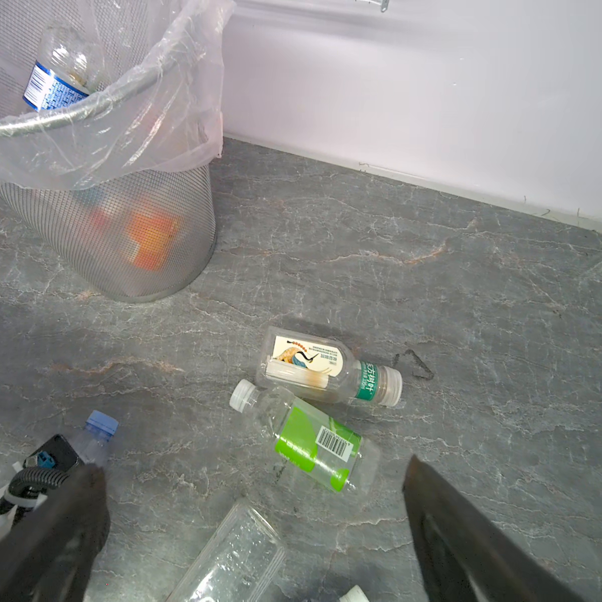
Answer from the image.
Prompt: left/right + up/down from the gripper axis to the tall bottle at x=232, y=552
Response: left: 1.7 cm, down: 23.5 cm

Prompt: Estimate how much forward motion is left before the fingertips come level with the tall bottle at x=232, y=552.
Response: 10.5 cm

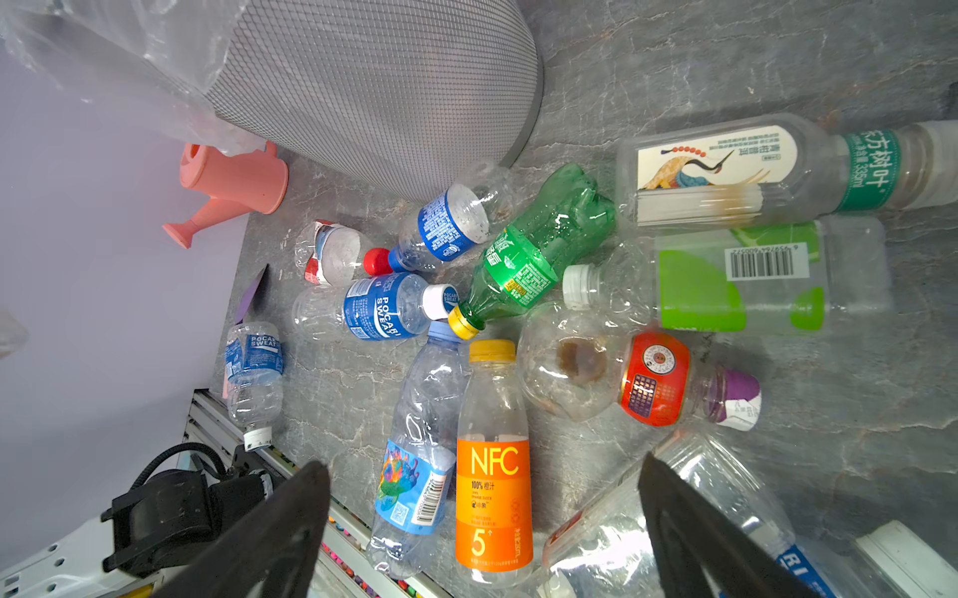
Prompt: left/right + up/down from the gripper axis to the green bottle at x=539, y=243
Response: right: 4.4 cm, up: 0.3 cm

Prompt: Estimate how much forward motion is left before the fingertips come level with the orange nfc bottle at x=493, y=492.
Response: 9.0 cm

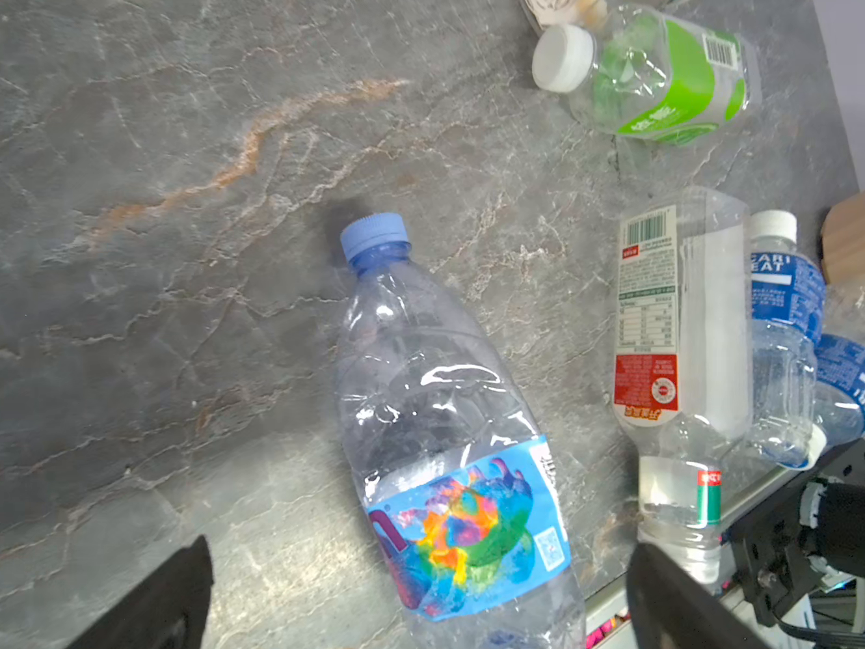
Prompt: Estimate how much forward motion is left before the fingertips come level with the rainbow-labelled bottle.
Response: 7.9 cm

